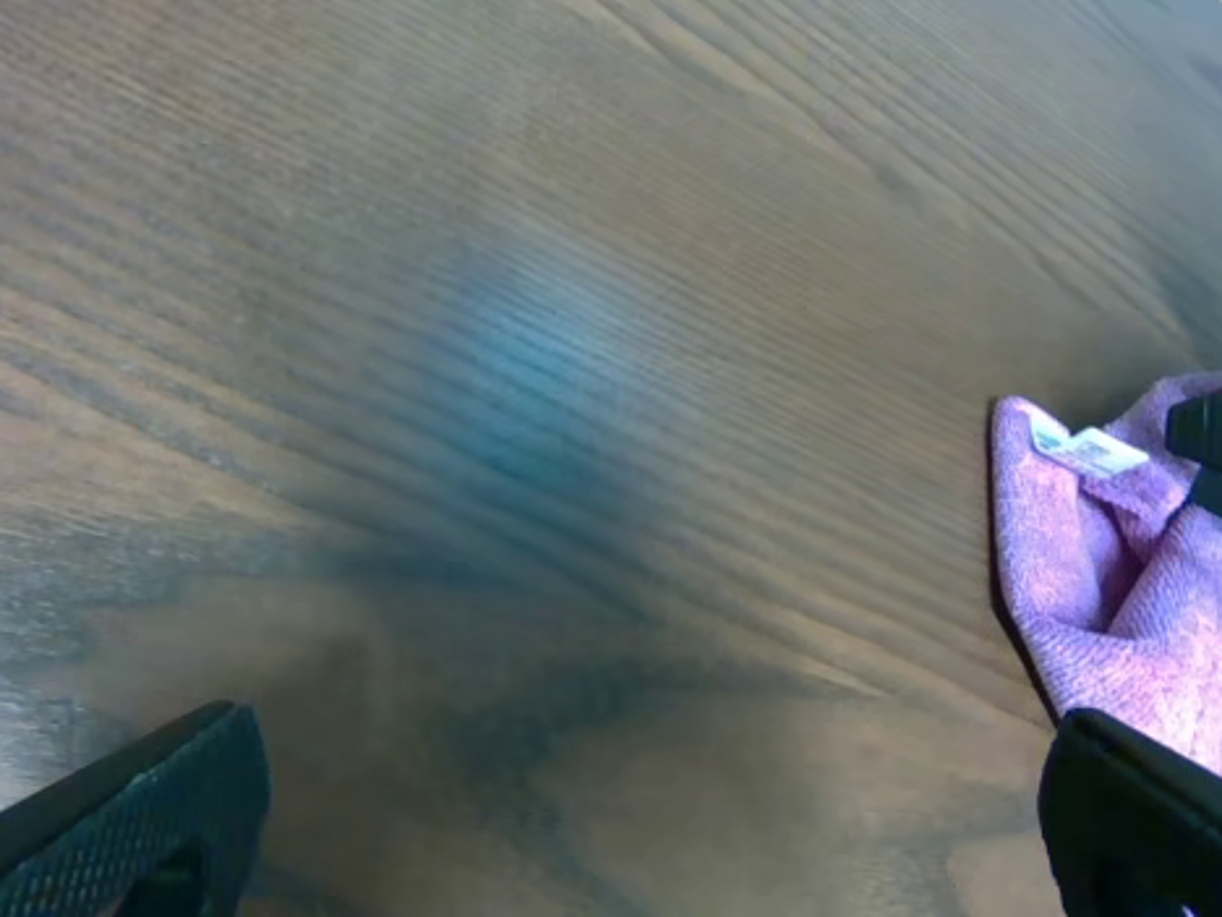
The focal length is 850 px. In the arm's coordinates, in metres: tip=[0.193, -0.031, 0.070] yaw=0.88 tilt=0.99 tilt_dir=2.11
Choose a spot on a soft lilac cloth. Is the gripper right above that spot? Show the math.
Soft lilac cloth: pixel (1194, 630)
Where the gripper would land: (437, 789)
Gap right in the picture ≈ 0.222 m
Gap up in the picture ≈ 0.052 m
Picture right, in the arm's axes = (cos(yaw), sin(yaw)) = (cos(0.88), sin(0.88)) = (0.637, 0.771)
Picture up, in the arm's axes = (-sin(yaw), cos(yaw)) = (-0.771, 0.637)
Move = gap right × picture right + gap up × picture up = 0.222 × (0.637, 0.771) + 0.052 × (-0.771, 0.637) = (0.101, 0.204) m
Target = tip + move = (0.193, -0.031) + (0.101, 0.204) = (0.294, 0.173) m
Distance to move = √(0.101² + 0.204²) = 0.228 m
Lined up (within 0.02 m)? 0.228 ≥ 0.02, so no
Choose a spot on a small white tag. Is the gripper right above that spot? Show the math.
Small white tag: pixel (1095, 455)
Where the gripper would land: (437, 789)
Gap right in the picture ≈ 0.197 m
Gap up in the picture ≈ 0.107 m
Picture right, in the arm's axes = (cos(yaw), sin(yaw)) = (cos(0.88), sin(0.88)) = (0.637, 0.771)
Picture up, in the arm's axes = (-sin(yaw), cos(yaw)) = (-0.771, 0.637)
Move = gap right × picture right + gap up × picture up = 0.197 × (0.637, 0.771) + 0.107 × (-0.771, 0.637) = (0.043, 0.220) m
Target = tip + move = (0.193, -0.031) + (0.043, 0.220) = (0.236, 0.189) m
Distance to move = √(0.043² + 0.220²) = 0.224 m
Lined up (within 0.02 m)? 0.224 ≥ 0.02, so no
